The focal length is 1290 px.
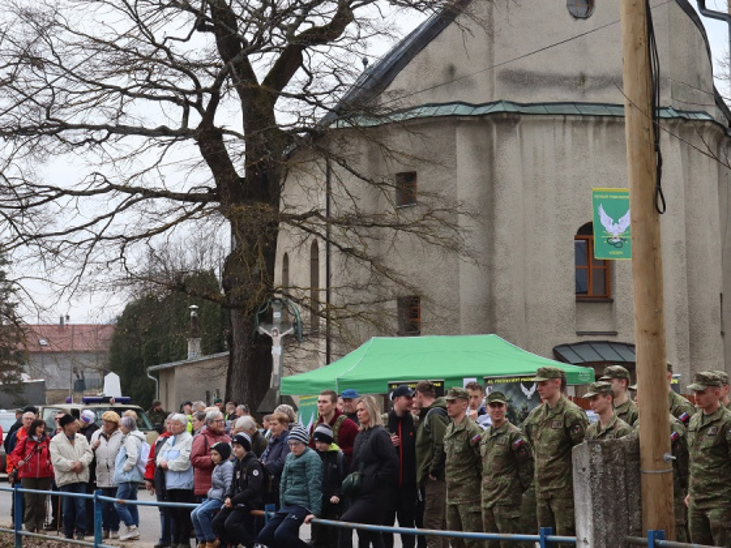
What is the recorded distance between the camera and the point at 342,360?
2262 cm

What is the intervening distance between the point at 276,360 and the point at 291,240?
17452mm

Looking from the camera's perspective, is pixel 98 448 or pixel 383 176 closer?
pixel 98 448

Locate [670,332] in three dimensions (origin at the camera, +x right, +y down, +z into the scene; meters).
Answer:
(8.52, 1.62, 36.33)

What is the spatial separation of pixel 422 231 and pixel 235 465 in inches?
641

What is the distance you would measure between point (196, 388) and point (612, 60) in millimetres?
29028

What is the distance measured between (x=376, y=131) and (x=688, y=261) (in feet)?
42.4

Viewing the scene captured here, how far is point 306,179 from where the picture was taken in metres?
37.7

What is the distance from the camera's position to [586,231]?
121 ft

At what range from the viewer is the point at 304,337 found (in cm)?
3204

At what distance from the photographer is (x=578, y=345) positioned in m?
35.9

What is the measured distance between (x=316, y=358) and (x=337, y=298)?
381 cm

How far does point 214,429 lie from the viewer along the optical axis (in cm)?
1481

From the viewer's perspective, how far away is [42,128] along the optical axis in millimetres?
25867

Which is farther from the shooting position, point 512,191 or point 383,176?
point 512,191

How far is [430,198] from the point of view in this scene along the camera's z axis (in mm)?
35846

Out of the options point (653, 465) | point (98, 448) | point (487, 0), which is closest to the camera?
point (653, 465)

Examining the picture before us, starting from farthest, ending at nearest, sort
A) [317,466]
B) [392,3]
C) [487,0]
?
[487,0] → [392,3] → [317,466]

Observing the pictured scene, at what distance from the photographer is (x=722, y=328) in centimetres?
3799

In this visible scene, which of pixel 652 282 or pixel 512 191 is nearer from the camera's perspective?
pixel 652 282

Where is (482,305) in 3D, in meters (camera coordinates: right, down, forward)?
(3.26, 0.89, 36.15)

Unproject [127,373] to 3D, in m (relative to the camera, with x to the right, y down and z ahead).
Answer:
(-13.34, 5.59, 72.23)

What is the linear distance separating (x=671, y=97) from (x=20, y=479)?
78.2ft
